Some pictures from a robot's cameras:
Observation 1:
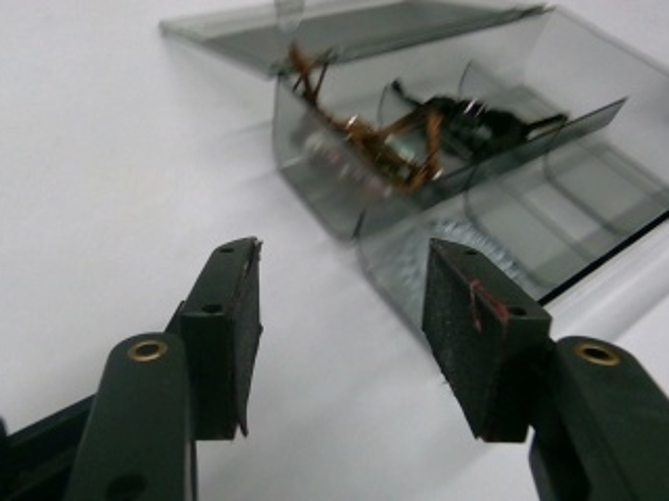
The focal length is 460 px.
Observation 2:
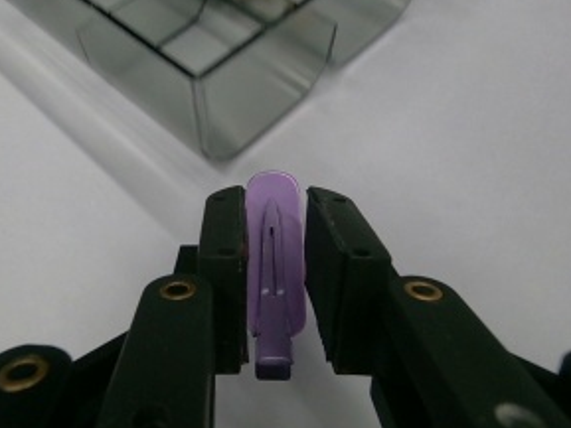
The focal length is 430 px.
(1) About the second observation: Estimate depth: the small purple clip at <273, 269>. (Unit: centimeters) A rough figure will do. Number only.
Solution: 9
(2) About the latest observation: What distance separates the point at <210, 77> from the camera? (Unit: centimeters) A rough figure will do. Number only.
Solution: 10
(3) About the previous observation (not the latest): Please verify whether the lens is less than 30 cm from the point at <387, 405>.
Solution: yes
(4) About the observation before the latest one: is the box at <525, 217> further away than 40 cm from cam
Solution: no
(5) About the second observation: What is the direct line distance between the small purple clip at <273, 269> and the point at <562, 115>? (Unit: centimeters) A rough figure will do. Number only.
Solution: 13
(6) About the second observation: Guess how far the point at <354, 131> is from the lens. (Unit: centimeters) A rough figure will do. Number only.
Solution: 15
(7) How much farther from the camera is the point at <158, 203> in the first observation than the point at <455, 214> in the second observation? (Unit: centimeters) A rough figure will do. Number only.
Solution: 4
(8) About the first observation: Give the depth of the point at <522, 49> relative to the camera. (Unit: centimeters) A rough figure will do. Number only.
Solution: 26
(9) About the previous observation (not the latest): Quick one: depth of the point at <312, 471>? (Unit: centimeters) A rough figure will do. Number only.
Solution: 13
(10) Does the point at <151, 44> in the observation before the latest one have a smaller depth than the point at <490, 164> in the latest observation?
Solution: no
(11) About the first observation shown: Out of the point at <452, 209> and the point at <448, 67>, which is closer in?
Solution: point at <452, 209>
